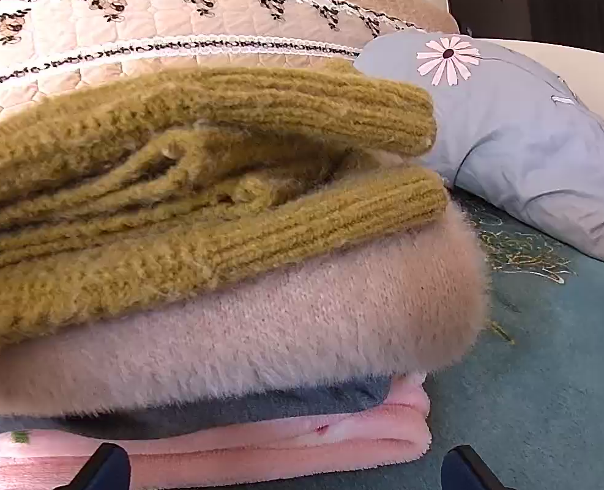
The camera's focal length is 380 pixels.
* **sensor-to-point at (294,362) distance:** 92 mm
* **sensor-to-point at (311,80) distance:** 96 mm
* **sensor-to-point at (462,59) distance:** 617 mm
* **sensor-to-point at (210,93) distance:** 86 mm
